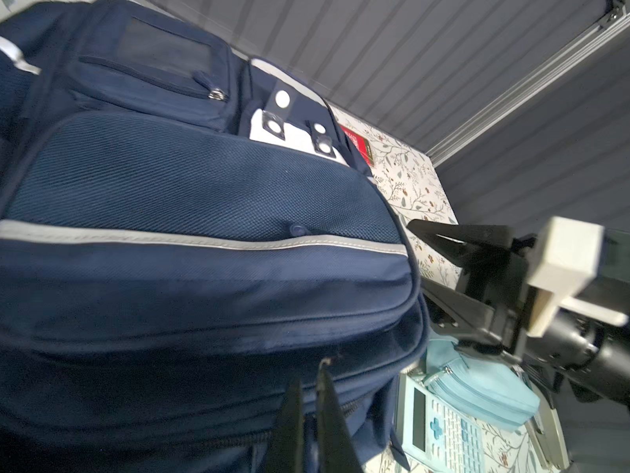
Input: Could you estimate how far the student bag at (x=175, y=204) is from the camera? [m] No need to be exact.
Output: ~0.14 meters
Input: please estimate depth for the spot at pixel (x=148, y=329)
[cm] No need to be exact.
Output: ~11 centimeters
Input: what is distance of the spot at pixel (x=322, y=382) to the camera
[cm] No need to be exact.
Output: ~8 centimeters
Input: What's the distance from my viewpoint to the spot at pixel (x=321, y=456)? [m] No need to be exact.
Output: ~0.06 meters
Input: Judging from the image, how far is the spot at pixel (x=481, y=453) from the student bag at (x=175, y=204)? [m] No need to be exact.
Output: ~0.48 meters
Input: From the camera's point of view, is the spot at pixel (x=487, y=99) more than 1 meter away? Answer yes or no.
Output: no
